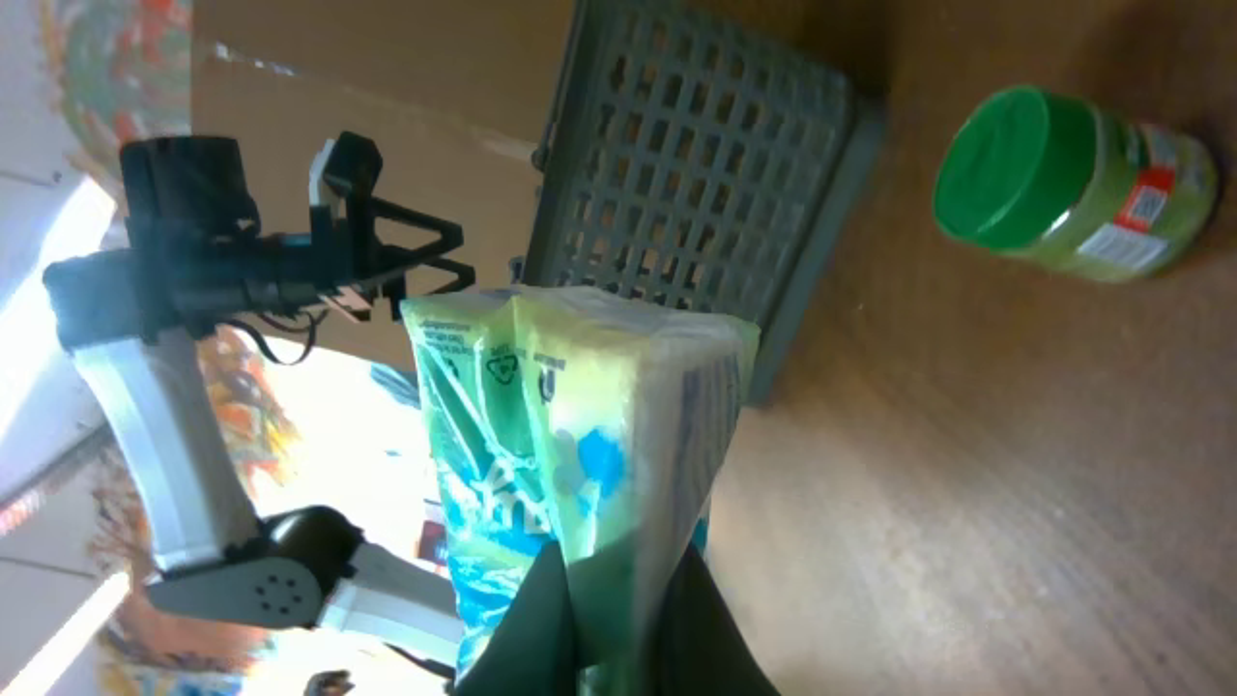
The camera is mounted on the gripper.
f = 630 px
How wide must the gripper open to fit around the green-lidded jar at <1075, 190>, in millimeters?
65 mm

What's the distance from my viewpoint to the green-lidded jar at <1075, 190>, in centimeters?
24.4 cm

